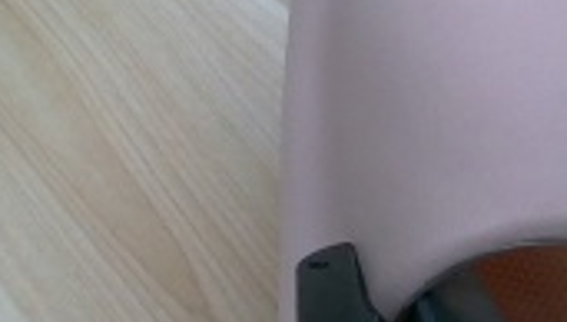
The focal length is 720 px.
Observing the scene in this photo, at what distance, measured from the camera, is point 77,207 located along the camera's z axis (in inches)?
8.23

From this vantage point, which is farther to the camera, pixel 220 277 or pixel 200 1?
pixel 200 1

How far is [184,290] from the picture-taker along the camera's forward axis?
0.648ft

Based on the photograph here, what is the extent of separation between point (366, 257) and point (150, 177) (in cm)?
11.8

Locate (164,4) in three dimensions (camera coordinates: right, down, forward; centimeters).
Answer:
(-3.7, -4.8, 23.5)

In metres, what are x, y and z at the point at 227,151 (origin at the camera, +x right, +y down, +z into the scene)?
(-0.016, -0.002, 0.214)

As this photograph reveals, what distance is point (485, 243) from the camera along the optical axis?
0.295 ft

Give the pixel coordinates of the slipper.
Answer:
(562,68)

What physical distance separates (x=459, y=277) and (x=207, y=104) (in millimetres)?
139

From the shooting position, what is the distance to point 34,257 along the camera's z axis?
204 mm

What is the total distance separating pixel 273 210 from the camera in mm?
206

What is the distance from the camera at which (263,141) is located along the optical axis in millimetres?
215

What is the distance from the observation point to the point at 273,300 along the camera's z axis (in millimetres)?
195

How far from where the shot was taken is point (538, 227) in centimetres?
8.9

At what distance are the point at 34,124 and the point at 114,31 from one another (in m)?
0.038

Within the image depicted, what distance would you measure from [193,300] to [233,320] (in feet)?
0.041
